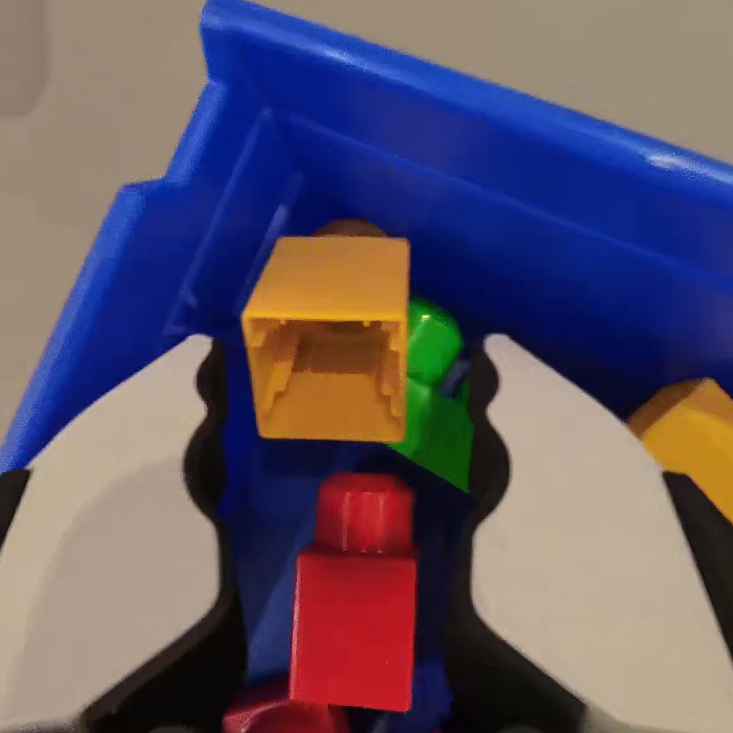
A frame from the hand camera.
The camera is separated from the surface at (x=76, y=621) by 69mm.
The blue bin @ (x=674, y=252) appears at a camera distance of 120mm.
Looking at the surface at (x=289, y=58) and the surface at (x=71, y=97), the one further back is the surface at (x=71, y=97).
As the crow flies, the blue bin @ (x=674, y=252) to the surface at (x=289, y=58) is 75mm.
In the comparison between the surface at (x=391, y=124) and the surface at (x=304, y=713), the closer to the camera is the surface at (x=391, y=124).
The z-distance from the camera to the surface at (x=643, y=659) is 66mm.
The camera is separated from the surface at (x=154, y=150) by 220mm.
